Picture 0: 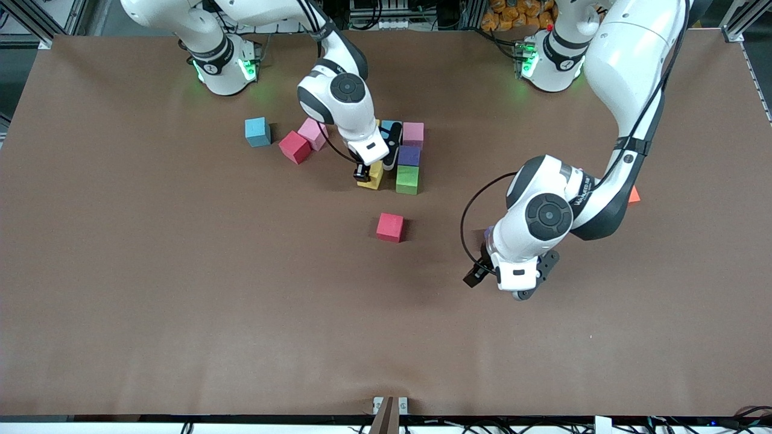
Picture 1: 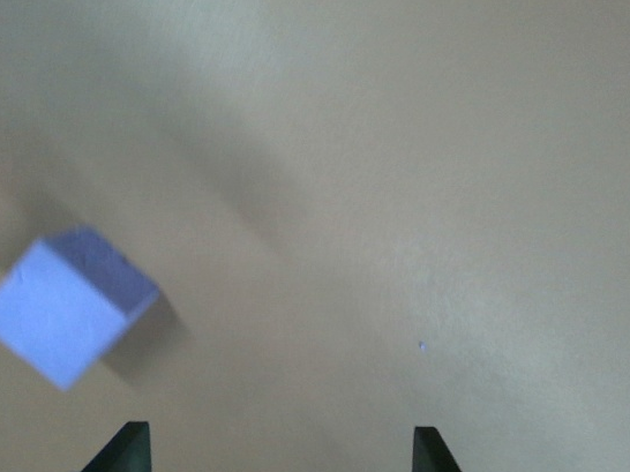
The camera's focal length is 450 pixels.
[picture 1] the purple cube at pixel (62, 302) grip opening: 2.5 inches.
